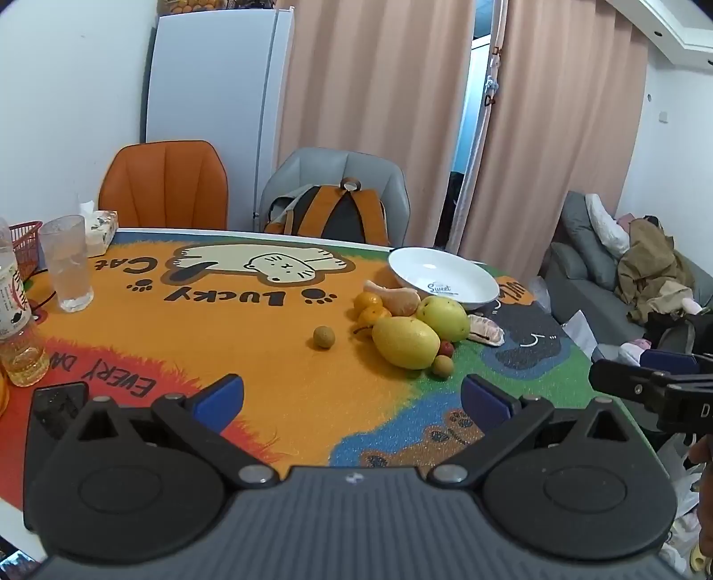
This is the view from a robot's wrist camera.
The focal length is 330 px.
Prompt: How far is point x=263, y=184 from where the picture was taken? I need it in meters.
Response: Estimated at 1.207 m.

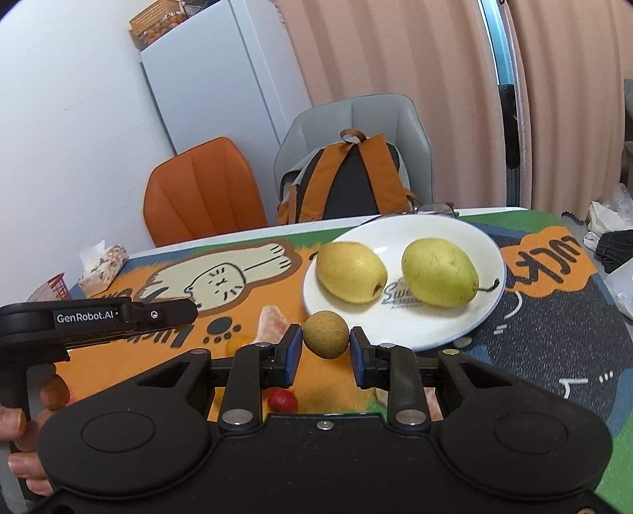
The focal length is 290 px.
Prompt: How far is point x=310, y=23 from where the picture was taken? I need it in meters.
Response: Estimated at 1.100 m.

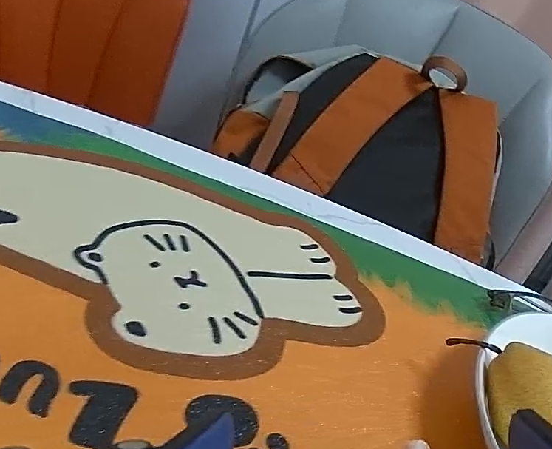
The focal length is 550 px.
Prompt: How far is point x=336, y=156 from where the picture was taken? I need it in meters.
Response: Estimated at 0.649 m.

